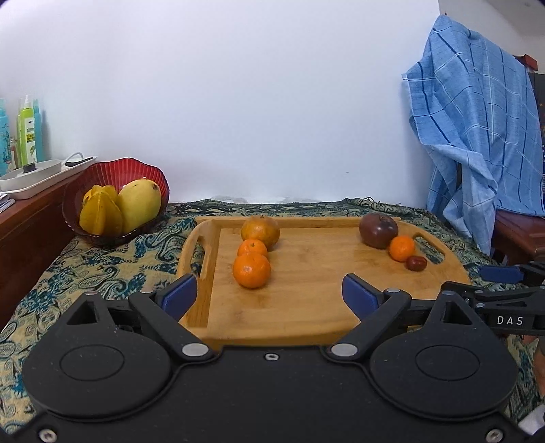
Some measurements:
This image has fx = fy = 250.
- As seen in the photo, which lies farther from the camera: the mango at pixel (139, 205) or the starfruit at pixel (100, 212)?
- The mango.
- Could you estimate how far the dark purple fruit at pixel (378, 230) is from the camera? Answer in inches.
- About 14.0in.
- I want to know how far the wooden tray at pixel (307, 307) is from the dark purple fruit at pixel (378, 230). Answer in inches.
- About 7.0in.
